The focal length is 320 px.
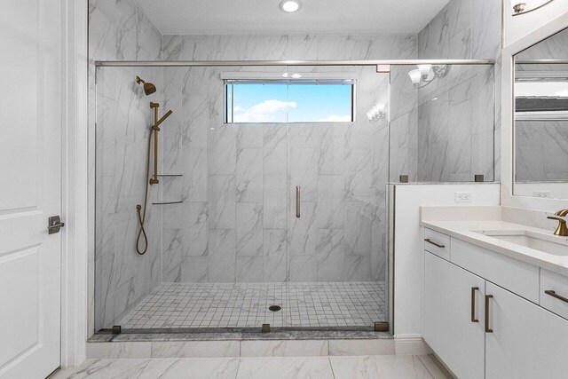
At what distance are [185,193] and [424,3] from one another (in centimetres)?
258

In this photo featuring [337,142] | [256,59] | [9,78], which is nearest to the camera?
[9,78]

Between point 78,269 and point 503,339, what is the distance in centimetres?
226

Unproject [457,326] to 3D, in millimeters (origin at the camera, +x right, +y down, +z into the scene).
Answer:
(881, 694, 1626)

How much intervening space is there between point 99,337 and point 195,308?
24.4 inches

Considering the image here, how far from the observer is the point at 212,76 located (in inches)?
92.1

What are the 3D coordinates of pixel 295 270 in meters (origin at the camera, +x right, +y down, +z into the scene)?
(0.08, 0.59, 2.35)

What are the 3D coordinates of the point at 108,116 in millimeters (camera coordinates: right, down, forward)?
(-1246, -517, 2277)

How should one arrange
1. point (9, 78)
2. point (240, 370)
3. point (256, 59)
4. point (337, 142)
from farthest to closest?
1. point (256, 59)
2. point (337, 142)
3. point (240, 370)
4. point (9, 78)

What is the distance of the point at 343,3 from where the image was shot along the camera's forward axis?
2.76 m

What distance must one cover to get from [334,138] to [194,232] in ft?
4.13

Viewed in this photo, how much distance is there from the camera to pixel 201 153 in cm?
238

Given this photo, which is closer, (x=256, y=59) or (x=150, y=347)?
(x=150, y=347)

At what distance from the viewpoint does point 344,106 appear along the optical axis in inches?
92.1

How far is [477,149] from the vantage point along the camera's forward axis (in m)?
2.19

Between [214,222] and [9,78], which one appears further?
[214,222]

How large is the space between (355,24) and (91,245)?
9.79 ft

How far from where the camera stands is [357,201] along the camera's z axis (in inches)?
89.7

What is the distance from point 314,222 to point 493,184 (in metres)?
1.21

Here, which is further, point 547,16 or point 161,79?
point 161,79

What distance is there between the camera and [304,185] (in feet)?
7.63

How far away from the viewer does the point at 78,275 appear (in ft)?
6.47

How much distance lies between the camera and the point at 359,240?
2.31m
